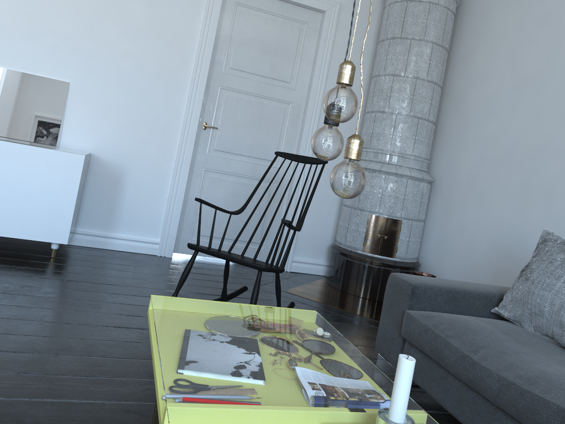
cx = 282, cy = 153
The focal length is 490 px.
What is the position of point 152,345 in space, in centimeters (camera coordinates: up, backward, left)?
(-52, -133, 35)

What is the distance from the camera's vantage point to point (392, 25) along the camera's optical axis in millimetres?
4103

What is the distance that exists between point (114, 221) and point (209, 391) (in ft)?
21.0

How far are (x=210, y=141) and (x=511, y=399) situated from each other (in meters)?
3.06

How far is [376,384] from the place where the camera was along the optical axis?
967cm

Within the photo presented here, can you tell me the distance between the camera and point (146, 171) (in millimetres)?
3954

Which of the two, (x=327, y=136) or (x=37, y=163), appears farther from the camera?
(x=37, y=163)

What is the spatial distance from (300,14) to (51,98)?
2.21 meters

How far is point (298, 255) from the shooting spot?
14.4 feet

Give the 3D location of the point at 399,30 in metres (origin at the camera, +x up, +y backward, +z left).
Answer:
(1.02, -4.04, -0.97)

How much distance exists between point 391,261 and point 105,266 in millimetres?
2152

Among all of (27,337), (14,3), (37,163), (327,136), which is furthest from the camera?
(14,3)

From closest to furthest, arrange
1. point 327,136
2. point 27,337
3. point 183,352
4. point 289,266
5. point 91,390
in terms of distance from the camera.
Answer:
point 327,136
point 91,390
point 27,337
point 289,266
point 183,352

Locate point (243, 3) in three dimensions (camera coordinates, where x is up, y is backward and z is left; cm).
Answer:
(130, -421, 34)

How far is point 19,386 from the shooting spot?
165 centimetres

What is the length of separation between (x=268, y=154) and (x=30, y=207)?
6.35ft

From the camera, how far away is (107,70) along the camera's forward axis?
3844mm

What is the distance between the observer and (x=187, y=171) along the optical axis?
403 cm

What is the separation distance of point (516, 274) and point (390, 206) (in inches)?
41.2

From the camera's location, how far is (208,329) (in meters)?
8.93

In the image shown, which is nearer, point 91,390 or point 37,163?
point 91,390

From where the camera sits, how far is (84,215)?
3.82m
